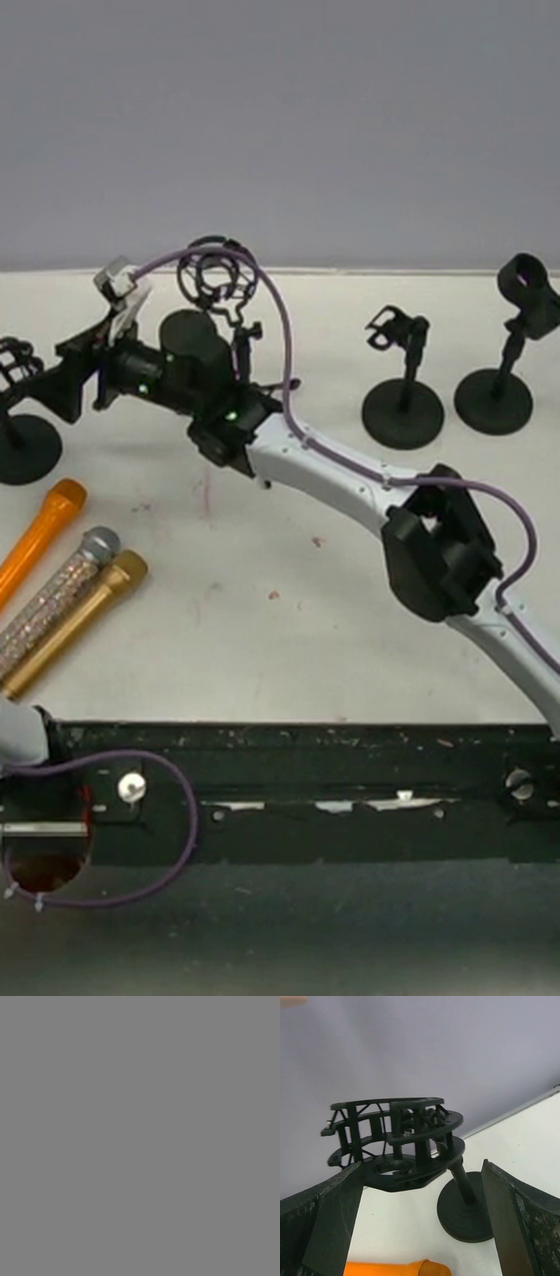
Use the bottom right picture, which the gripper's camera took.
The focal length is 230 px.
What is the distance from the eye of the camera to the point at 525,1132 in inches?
16.01

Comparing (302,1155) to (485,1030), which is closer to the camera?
(485,1030)

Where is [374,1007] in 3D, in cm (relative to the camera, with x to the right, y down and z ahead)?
(-6.3, -18.1, 32.9)

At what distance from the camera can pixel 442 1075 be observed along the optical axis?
1.366 ft

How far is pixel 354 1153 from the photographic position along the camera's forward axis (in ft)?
0.630

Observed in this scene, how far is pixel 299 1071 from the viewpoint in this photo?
0.352m

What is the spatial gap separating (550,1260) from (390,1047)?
358mm

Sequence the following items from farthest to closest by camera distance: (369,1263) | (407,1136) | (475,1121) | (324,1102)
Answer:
(475,1121), (324,1102), (369,1263), (407,1136)

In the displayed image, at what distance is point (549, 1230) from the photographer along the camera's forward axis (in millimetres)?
63

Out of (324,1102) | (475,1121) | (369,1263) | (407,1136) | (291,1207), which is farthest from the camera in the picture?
(475,1121)

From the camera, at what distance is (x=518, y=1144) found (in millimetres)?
394

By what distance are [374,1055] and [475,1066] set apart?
0.594 feet

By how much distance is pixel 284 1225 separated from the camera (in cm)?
7.2

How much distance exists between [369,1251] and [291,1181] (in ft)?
0.718

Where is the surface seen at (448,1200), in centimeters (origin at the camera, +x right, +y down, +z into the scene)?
(4.4, 9.9, 35.1)

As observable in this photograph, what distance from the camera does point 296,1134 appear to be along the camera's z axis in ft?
1.337

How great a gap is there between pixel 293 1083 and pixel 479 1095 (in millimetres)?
327

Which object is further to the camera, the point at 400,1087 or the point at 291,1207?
the point at 400,1087

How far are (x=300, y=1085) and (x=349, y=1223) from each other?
30.5 cm

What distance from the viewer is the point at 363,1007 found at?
32.6cm

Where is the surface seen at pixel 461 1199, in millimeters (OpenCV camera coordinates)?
(62, 95, 343)

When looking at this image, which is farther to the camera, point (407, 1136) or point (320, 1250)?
point (407, 1136)

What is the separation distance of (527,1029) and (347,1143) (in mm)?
389
